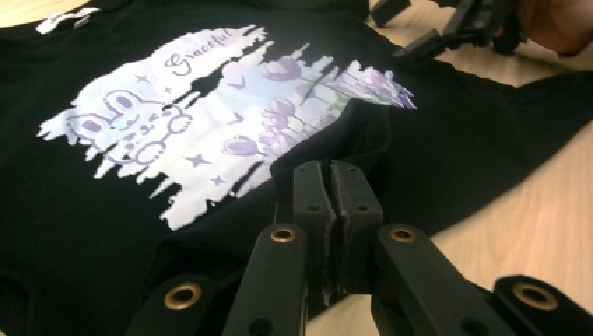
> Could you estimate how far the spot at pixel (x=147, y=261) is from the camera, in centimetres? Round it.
Approximately 15 cm
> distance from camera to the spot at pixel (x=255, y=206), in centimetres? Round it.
Approximately 17 cm
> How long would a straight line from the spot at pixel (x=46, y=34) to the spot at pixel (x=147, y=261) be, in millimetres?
Approximately 246 mm
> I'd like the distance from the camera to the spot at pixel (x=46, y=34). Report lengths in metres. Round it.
Approximately 0.26 m
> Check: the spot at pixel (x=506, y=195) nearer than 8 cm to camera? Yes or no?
No
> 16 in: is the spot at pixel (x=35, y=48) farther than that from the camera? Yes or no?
No
